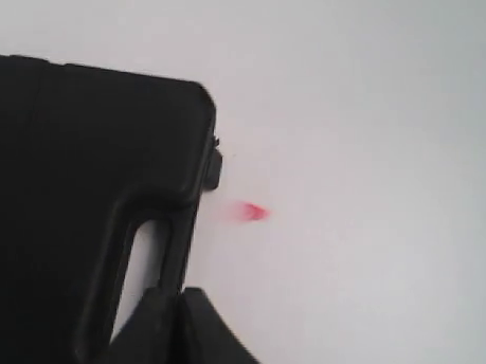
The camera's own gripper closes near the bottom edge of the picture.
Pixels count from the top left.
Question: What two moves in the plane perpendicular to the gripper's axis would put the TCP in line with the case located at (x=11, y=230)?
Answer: Go 0.091 meters to the left and 0.046 meters down.

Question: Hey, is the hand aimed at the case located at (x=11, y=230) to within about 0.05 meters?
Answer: No

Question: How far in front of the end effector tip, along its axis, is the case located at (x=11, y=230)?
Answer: Looks like 0.184 meters.

